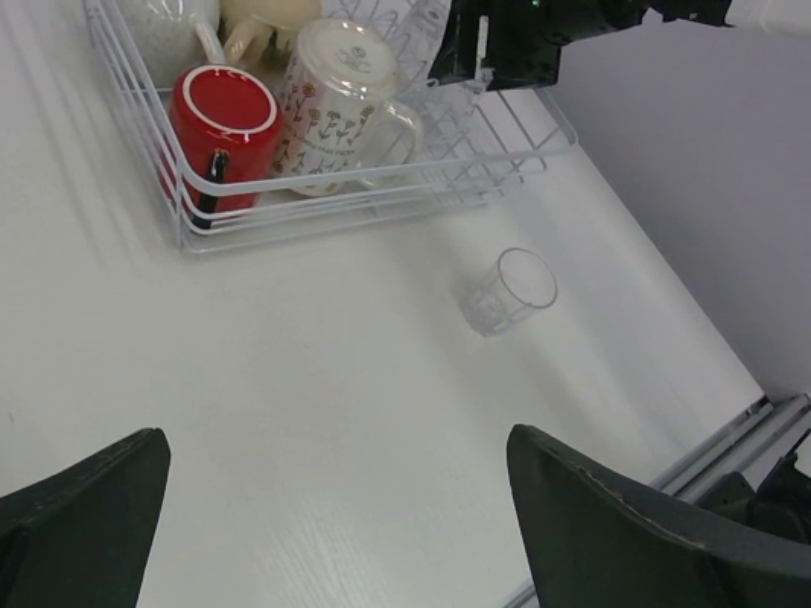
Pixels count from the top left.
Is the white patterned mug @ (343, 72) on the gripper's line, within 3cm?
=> nope
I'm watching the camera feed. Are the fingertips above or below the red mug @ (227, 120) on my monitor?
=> below
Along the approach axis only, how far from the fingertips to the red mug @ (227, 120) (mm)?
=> approximately 327mm
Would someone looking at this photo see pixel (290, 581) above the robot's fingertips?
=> nope
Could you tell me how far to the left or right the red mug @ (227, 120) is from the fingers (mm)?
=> left 79mm
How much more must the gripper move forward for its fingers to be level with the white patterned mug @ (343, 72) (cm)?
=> approximately 37.6cm
